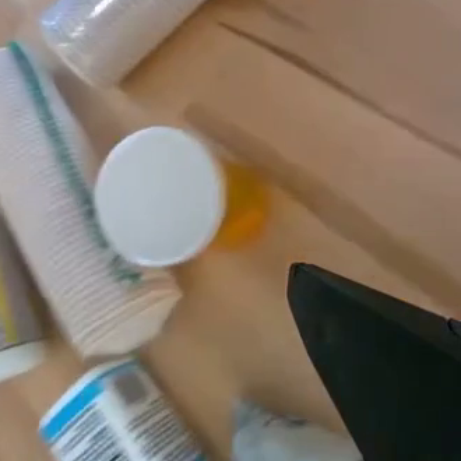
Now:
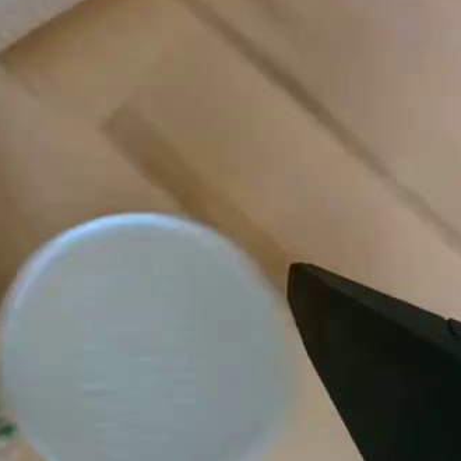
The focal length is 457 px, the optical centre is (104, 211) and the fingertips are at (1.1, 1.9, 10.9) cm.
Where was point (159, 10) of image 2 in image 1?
[215, 40]
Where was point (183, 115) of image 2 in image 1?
[232, 100]
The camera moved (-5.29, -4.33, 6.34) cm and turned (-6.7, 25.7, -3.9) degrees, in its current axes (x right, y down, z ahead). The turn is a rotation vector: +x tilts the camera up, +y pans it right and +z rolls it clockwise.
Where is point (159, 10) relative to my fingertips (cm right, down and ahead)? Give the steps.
Match in image 1: (215, 40)
Lens distortion: small
Without the rotation = (215, 40) rotated by (6.7, -25.7, 3.9) degrees = (21, -21)
Disparity in x = 21 - 159 = -138 px
Pixels from centre = 21 - 104 = -83 px
Depth = (focal length · move right - pixels from centre · move ahead) / disparity = (457 · (-5.29) - (-83) · 6.34) / (-138) = (-2417.53 - (-526.22)) / (-138) = -1891.31 / (-138) = 13.7 cm
Right of the camera = (x - centre x) · depth / focal length = (159 - 104) · 13.7 / 457 = 1.6 cm
Down from the camera = (y - centre y) · depth / focal length = (10 - 211) · 13.7 / 457 = -6.0 cm
Offset = (right, down, depth) - fingertips = (1.6, -6.0, 13.7) - (1.1, 1.9, 10.9) = (0.5, -7.9, 2.8) cm
Between the fingers? no
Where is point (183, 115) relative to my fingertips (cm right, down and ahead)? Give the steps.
Match in image 1: (232, 100)
Lens distortion: small
Without the rotation = (232, 100) rotated by (6.7, -25.7, 3.9) degrees = (33, 47)
Disparity in x = 33 - 183 = -150 px
Pixels from centre = 33 - 104 = -71 px
Depth = (focal length · move right - pixels from centre · move ahead) / disparity = (457 · (-5.29) - (-71) · 6.34) / (-150) = (-2417.53 - (-450.14)) / (-150) = -1967.39 / (-150) = 13.1 cm
Right of the camera = (x - centre x) · depth / focal length = (183 - 104) · 13.1 / 457 = 2.3 cm
Down from the camera = (y - centre y) · depth / focal length = (115 - 211) · 13.1 / 457 = -2.8 cm
Offset = (right, down, depth) - fingertips = (2.3, -2.8, 13.1) - (1.1, 1.9, 10.9) = (1.2, -4.7, 2.2) cm
Between the fingers? no
